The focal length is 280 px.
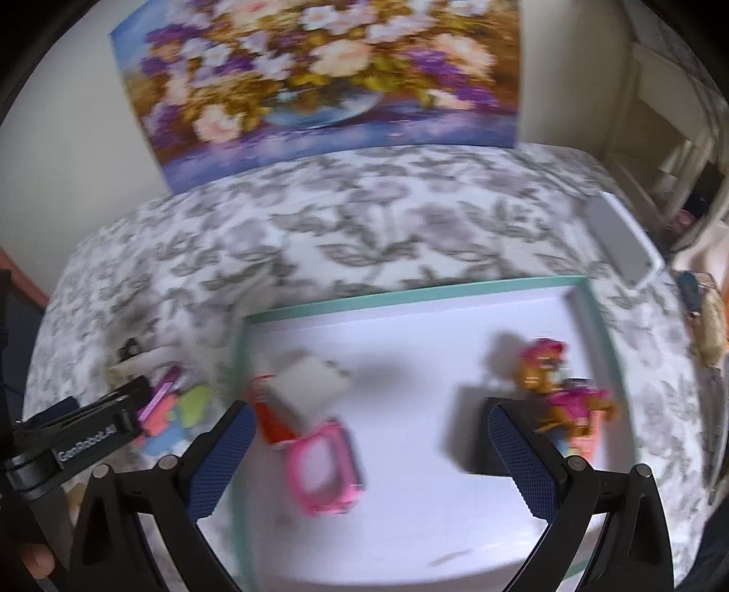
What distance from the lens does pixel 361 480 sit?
0.165m

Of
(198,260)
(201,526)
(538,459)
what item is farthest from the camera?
(198,260)

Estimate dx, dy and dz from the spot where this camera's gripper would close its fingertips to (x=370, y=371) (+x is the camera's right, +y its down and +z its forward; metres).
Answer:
(-0.001, 0.001, 0.074)

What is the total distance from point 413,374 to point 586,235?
0.259 meters

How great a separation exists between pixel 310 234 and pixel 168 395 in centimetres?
21.0

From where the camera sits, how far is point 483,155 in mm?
316

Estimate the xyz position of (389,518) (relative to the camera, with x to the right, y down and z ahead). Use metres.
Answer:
(0.013, 0.132, 0.154)

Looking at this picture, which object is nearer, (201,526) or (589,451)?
(589,451)

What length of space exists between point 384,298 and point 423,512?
154mm

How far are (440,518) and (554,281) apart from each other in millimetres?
198

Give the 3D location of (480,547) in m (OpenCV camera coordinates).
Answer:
(0.076, 0.156, 0.134)

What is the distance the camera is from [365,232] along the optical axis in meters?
0.267

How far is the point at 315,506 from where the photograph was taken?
6.14 inches

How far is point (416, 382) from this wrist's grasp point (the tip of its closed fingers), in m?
0.074

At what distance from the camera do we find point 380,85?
0.876ft

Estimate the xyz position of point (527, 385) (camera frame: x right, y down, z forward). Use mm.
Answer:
(102, 42, 158)

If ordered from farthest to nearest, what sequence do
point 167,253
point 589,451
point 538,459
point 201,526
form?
point 167,253 > point 201,526 > point 589,451 > point 538,459

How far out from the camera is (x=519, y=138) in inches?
13.23

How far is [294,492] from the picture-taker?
157mm

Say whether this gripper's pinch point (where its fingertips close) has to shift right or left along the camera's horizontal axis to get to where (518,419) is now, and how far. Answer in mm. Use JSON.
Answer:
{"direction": "right", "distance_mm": 52}

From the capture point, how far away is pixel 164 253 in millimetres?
310

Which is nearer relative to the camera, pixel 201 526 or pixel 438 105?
pixel 201 526

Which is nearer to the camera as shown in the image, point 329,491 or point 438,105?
point 329,491

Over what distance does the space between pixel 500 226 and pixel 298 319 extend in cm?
21.7

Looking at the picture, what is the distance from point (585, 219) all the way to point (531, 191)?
0.078 meters

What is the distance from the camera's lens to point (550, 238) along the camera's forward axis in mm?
242

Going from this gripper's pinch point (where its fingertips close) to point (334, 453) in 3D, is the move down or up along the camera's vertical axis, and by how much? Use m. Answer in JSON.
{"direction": "down", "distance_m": 0.056}
